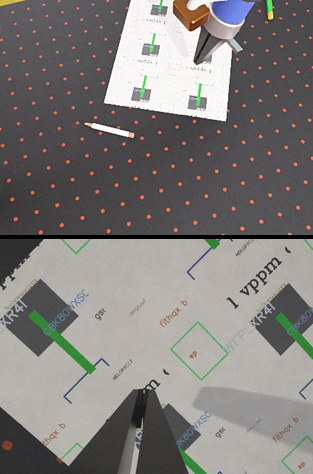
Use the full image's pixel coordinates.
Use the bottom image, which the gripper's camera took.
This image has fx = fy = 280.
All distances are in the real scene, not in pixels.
Between point (286,391) and point (13,308), the distance is 16.3 centimetres.
Along the camera's viewing axis, point (13,308) is 15.2 centimetres out.
Point (274,361) is at a depth of 16.4 centimetres.
Looking through the camera, point (132,350) is about 15.8 centimetres away.
From where the picture was taken, point (260,433) is about 16.8 centimetres away.
